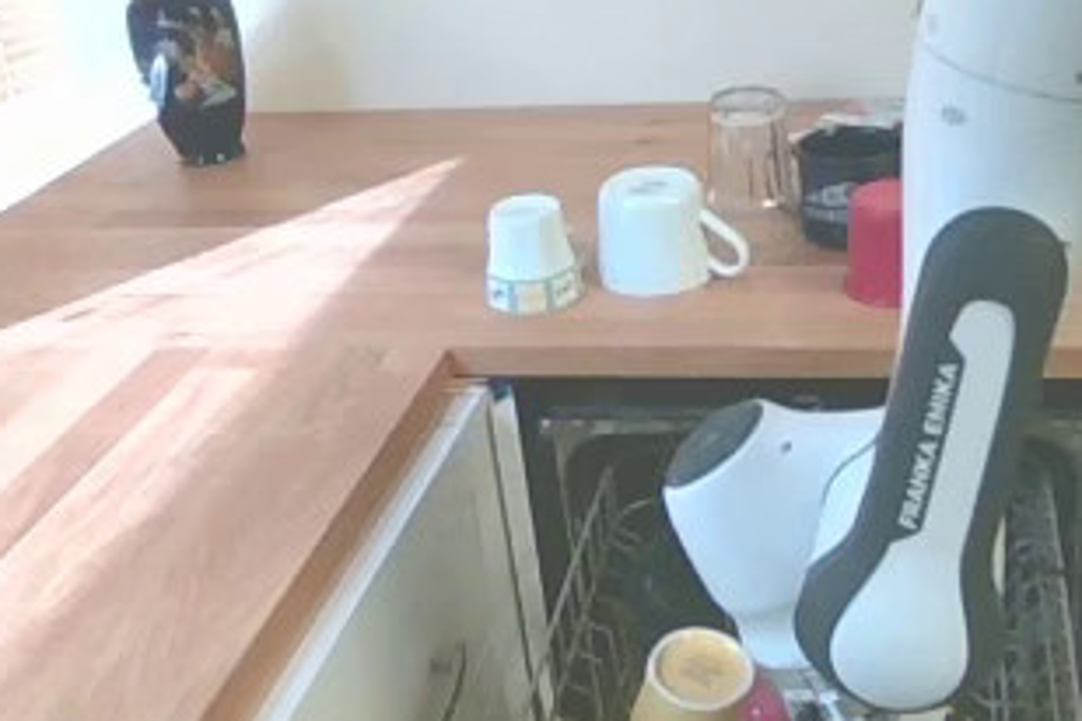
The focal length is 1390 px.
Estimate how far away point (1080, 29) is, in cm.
57.0
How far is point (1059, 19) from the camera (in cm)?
57.0
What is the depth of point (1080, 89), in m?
0.582
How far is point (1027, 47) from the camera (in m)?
0.578
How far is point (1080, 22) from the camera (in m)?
0.569
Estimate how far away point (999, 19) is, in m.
0.580
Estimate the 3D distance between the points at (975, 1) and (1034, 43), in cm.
3.2
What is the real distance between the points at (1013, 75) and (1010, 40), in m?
0.015
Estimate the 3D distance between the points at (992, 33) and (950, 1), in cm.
2.7
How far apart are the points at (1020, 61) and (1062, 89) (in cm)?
2.1
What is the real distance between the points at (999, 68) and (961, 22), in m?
0.026
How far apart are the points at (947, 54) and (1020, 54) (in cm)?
3.5
